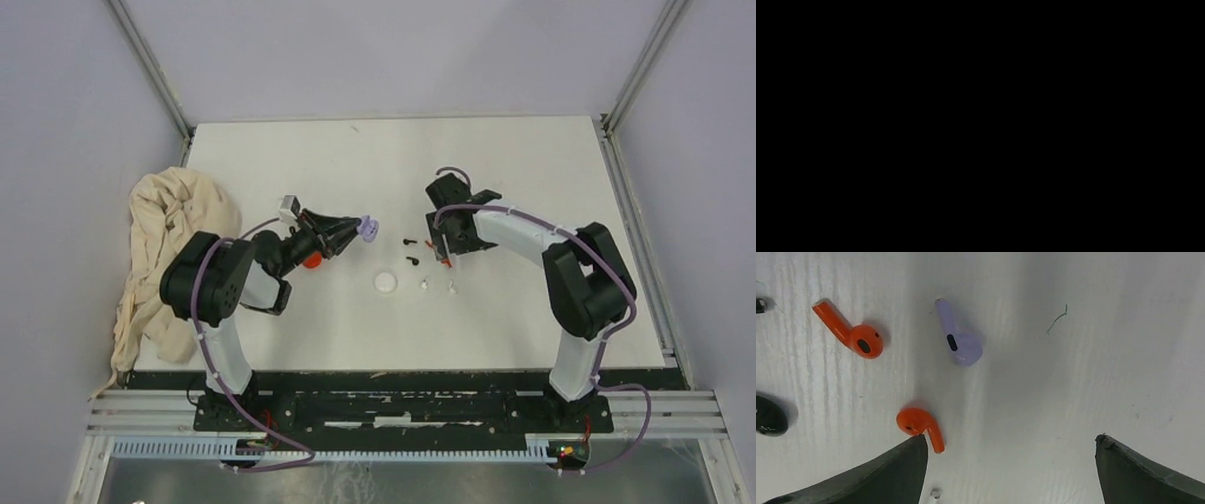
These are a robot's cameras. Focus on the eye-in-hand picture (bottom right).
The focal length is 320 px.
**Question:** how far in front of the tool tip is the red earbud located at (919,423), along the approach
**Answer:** 1.4 centimeters

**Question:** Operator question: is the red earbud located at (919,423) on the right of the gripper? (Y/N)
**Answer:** N

